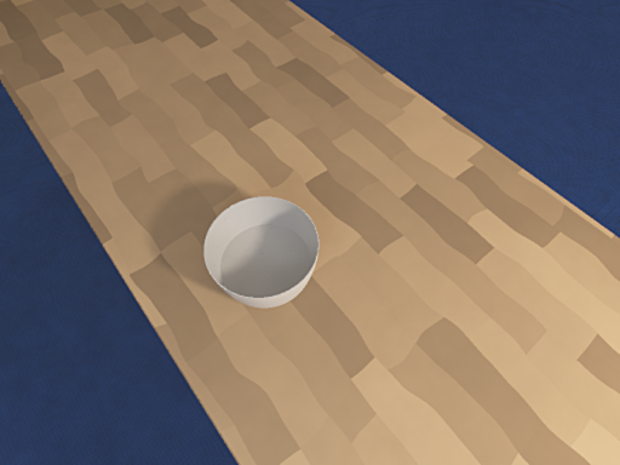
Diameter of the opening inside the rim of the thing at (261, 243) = 5.7 in
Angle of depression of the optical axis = 60 deg
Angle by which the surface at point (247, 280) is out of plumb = 90 deg
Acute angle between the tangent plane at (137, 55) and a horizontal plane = 0 deg
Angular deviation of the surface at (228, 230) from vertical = 10 deg
